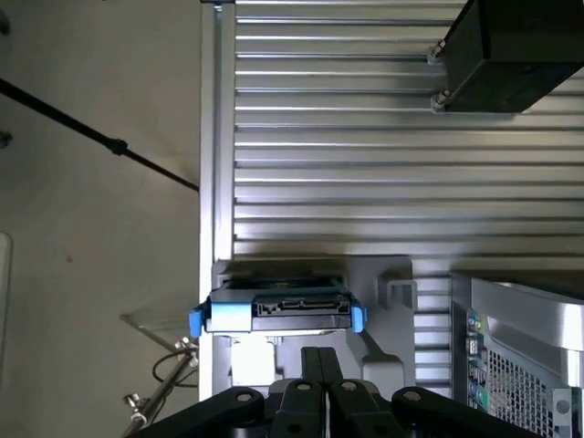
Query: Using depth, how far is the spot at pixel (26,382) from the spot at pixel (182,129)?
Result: About 101.8 cm, straight-line.
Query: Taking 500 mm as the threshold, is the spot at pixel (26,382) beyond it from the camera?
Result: yes
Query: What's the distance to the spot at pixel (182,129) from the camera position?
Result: 121.0 cm, roughly.
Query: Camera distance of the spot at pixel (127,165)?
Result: Roughly 121.9 cm.
